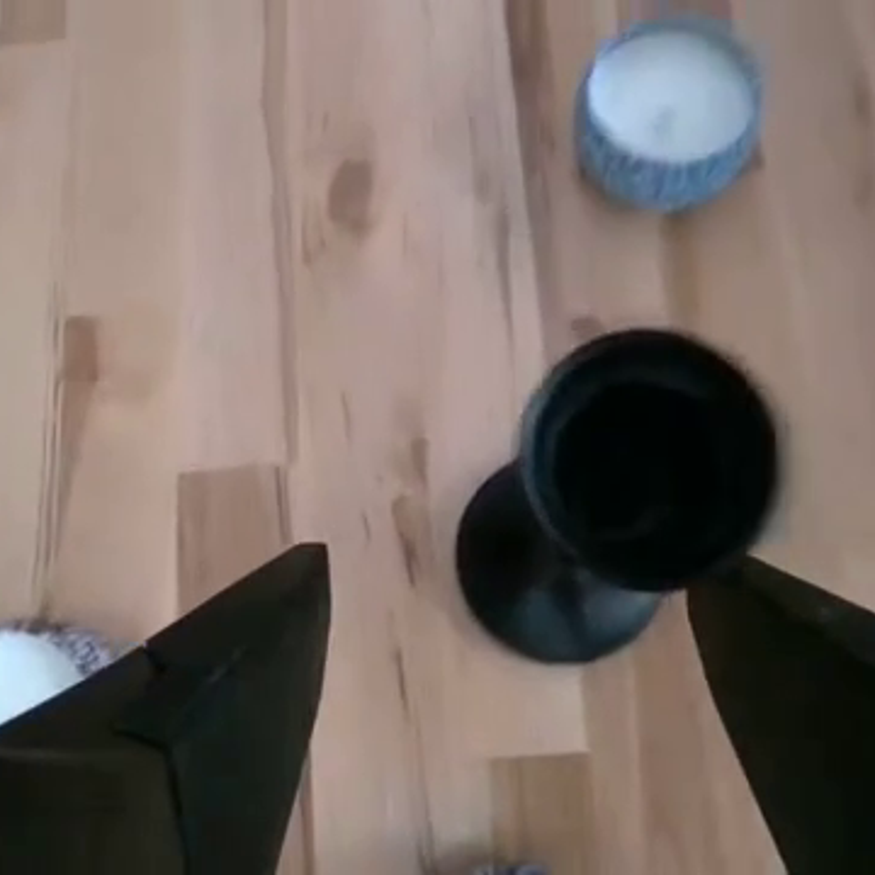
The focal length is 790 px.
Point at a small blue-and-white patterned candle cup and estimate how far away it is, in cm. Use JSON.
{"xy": [669, 96], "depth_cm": 27.0}
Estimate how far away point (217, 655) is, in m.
0.071
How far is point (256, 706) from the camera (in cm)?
7.4
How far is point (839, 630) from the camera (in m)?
0.077
